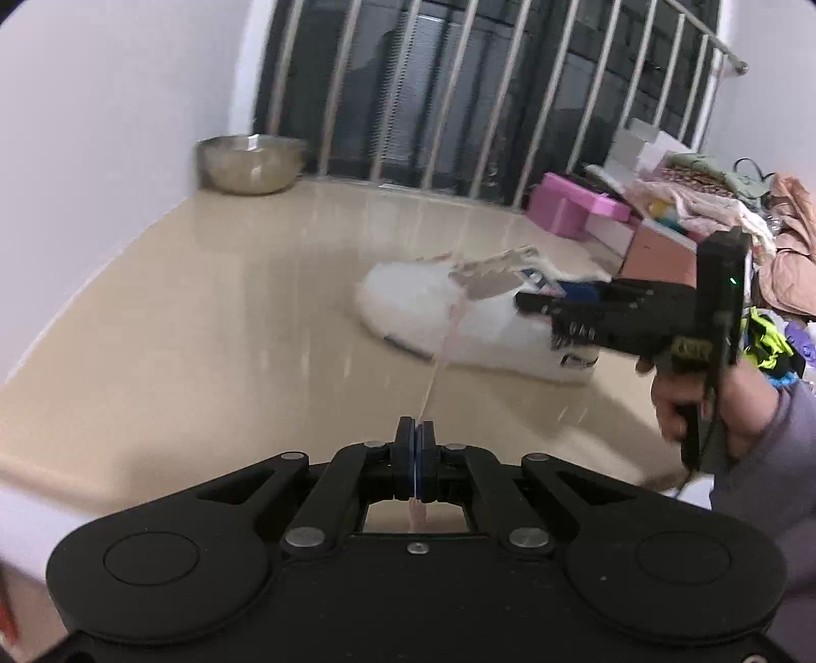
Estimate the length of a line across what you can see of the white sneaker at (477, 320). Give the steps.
Real size ≈ 9.6 cm
Endpoints: (470, 365), (489, 258)
Size in pixels = √((489 - 470)² + (365 - 258)²) = 109 px
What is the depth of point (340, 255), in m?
0.454
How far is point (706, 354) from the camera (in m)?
0.170
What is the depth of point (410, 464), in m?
0.106
